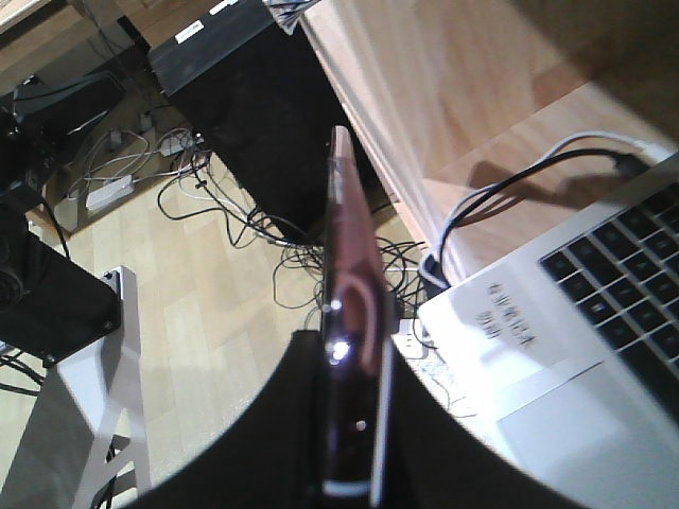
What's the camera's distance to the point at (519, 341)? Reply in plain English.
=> Approximately 0.329 meters.
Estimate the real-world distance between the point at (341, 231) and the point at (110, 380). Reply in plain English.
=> The distance is about 0.498 meters.
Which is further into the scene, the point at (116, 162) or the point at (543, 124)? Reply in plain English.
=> It's the point at (116, 162).
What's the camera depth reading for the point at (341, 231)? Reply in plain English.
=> Around 0.096 meters.
